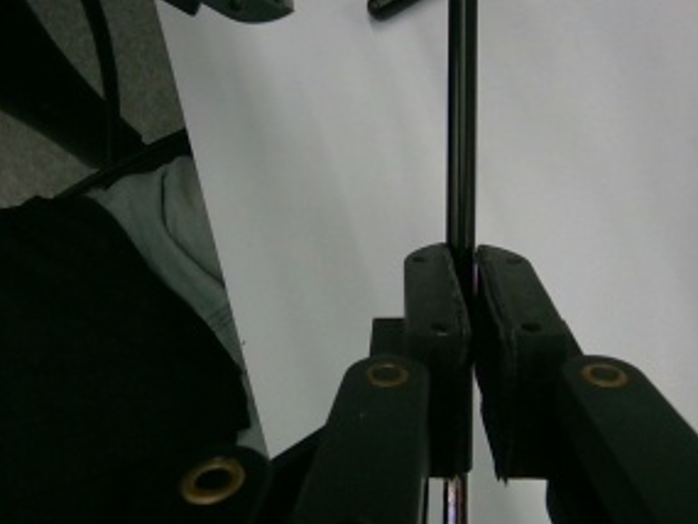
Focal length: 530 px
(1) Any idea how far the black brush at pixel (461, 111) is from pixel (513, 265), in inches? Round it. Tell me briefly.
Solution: The straight-line distance between the black brush at pixel (461, 111) and pixel (513, 265) is 1 inch.
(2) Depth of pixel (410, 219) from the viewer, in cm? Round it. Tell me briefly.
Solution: The camera sees pixel (410, 219) at a depth of 22 centimeters.
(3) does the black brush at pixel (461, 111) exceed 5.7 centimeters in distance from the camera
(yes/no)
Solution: yes
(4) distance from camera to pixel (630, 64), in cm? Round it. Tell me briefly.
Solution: Seen from the camera, pixel (630, 64) lies at a depth of 20 centimeters.
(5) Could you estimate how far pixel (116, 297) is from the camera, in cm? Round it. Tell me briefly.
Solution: Looking through the camera, pixel (116, 297) is about 33 centimeters away.
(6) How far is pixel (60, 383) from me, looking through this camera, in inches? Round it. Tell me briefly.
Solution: Looking through the camera, pixel (60, 383) is about 11 inches away.
